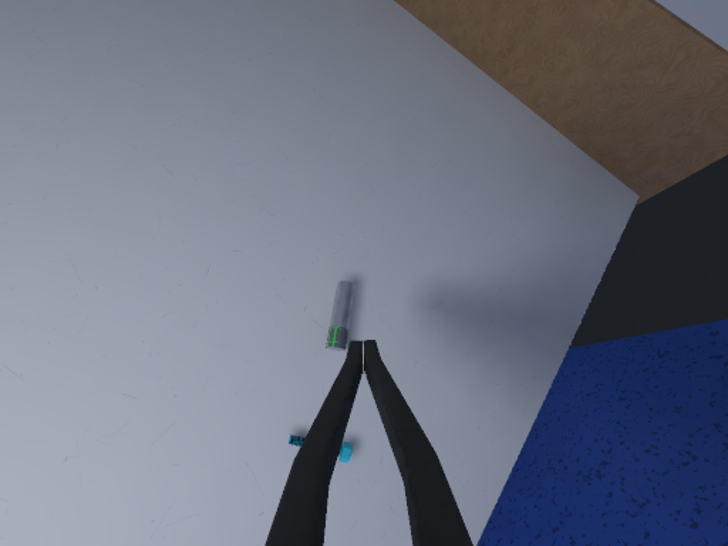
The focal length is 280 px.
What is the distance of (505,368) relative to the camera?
0.305 m

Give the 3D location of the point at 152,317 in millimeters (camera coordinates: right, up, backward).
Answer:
(-181, -38, -244)

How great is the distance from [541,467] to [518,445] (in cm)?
48.2

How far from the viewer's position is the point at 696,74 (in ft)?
1.251

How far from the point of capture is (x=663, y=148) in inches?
17.49

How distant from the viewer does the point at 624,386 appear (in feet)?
1.981

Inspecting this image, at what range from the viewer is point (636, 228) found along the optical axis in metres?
1.999

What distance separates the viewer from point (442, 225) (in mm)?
364

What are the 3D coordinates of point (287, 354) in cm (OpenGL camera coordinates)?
(-6.9, -7.4, -25.8)

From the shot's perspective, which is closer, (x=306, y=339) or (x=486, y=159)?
(x=306, y=339)

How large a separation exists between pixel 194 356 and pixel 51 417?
9.4cm

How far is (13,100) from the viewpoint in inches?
11.51

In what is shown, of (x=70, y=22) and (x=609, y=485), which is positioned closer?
(x=70, y=22)

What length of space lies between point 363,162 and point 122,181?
262 millimetres

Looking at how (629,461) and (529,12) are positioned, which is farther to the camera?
(629,461)

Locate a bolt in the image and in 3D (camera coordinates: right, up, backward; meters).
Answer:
[343, 454], at (-0.016, -0.144, -0.227)

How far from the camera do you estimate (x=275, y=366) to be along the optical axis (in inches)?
9.92

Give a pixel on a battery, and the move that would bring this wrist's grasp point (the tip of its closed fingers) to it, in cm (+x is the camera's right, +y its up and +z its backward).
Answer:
(340,316), offset (-2.1, 0.8, -8.6)

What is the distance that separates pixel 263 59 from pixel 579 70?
0.489m
